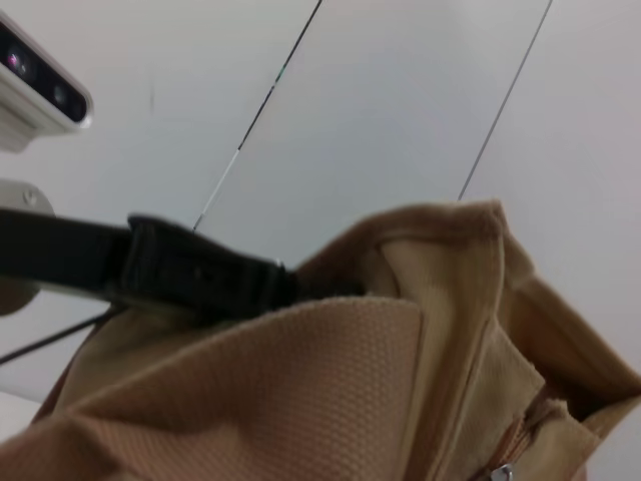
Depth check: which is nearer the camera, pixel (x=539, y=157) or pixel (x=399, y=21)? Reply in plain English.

Pixel (x=539, y=157), by the look of it.

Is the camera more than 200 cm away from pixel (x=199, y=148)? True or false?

false

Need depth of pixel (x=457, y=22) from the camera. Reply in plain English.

About 74.7 cm from the camera.

